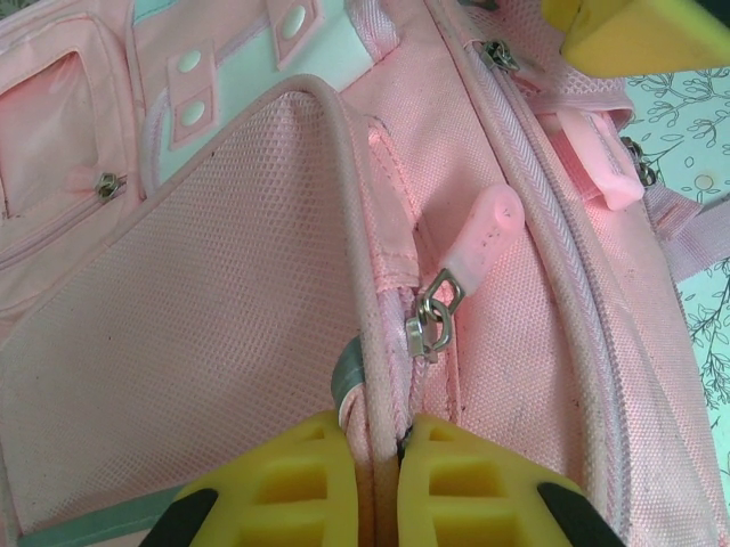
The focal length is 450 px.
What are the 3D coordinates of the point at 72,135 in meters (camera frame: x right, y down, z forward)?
(-0.162, -0.076, 0.240)

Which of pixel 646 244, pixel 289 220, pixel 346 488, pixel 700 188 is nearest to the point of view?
pixel 346 488

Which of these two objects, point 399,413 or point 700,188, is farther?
point 700,188

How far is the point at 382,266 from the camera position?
0.088 meters

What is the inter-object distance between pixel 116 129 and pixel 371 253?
0.650 feet

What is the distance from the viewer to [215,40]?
0.198 meters

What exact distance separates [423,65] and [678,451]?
126 mm

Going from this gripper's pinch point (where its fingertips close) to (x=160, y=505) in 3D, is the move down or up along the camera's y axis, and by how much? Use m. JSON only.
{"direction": "down", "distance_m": 0.035}

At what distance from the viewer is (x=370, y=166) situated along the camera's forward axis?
0.104m

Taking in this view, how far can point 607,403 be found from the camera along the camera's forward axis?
90mm

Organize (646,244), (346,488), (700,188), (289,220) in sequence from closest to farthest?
1. (346,488)
2. (289,220)
3. (646,244)
4. (700,188)

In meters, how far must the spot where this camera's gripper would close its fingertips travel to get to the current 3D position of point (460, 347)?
0.027

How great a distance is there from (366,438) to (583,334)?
53mm

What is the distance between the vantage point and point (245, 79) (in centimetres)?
17.6

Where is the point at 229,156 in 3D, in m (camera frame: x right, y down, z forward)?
(-0.039, -0.033, 0.126)

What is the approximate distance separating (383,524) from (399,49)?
0.452 feet

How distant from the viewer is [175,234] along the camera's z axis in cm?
13.6

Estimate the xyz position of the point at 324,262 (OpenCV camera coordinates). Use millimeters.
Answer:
(-11, -3, 108)

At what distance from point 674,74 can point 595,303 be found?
0.776ft

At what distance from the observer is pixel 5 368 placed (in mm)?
169

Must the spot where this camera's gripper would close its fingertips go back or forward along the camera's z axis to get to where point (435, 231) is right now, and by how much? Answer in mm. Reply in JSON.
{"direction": "forward", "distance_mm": 20}

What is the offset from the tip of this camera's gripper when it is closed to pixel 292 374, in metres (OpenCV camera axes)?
(-0.021, -0.010, 0.016)

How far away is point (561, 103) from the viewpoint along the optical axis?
0.447 ft

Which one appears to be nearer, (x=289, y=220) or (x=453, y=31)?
(x=289, y=220)

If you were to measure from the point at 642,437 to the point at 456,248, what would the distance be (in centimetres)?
5.6

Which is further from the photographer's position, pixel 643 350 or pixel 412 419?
pixel 643 350

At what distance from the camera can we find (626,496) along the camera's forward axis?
8.7 cm
